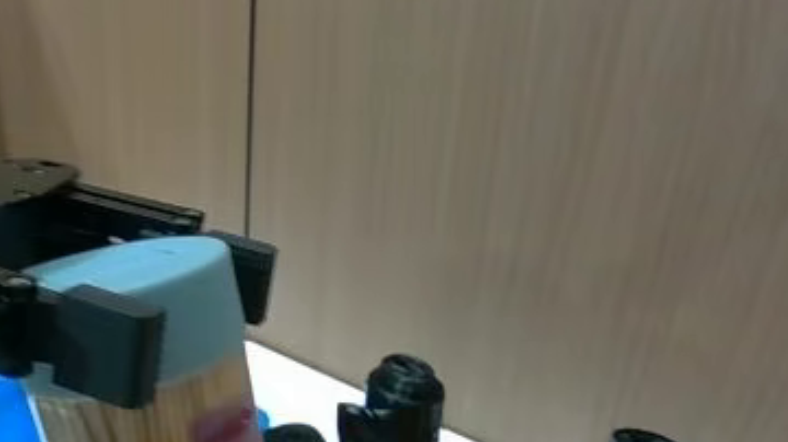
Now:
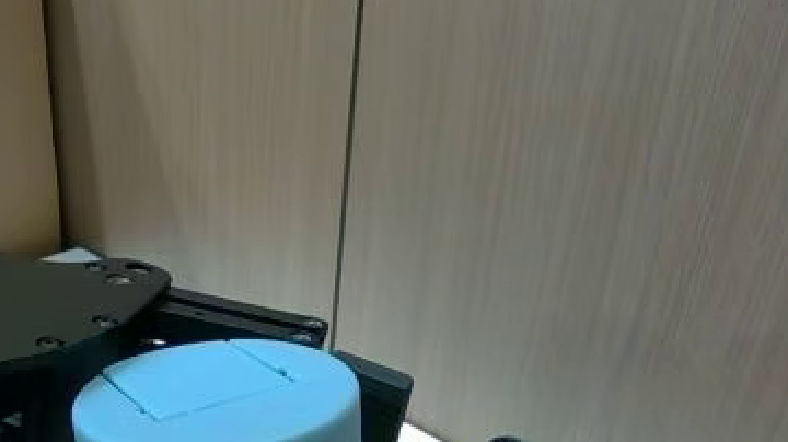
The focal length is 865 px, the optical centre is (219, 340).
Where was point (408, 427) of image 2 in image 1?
[318, 373]
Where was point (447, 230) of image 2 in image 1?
[344, 183]
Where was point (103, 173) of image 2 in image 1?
[15, 149]
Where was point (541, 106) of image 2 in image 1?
[421, 61]
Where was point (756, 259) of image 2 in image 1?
[612, 190]
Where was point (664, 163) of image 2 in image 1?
[530, 107]
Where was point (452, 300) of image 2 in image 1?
[351, 249]
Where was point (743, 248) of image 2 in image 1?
[601, 181]
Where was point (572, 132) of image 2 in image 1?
[450, 84]
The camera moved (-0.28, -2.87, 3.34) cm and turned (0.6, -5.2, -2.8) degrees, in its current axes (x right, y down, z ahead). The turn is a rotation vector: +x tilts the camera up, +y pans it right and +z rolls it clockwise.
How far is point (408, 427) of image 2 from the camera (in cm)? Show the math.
Match in image 1: (318, 373)
Lens distortion: small
With the camera's turn undone = (318, 373) rotated by (-0.6, 5.2, 2.8) degrees = (397, 389)
Disparity in y = 389 - 427 = -38 px
Pixels from centre = 389 - 340 = 49 px
Depth = (focal length × move down - pixels from centre × move ahead) / disparity = (865 × (-2.87) - 49 × 3.34) / (-38) = (-2482.55 - 163.66) / (-38) = -2646.21 / (-38) = 69.6 cm
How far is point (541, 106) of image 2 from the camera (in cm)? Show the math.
Match in image 1: (421, 61)
Lens distortion: small
With the camera's turn undone = (421, 61) rotated by (-0.6, 5.2, 2.8) degrees = (519, 76)
Disparity in y = 76 - 106 = -30 px
Pixels from centre = 76 - 340 = -264 px
Depth = (focal length × move down - pixels from centre × move ahead) / disparity = (865 × (-2.87) - (-264) × 3.34) / (-30) = (-2482.55 - (-881.76)) / (-30) = -1600.79 / (-30) = 53.4 cm
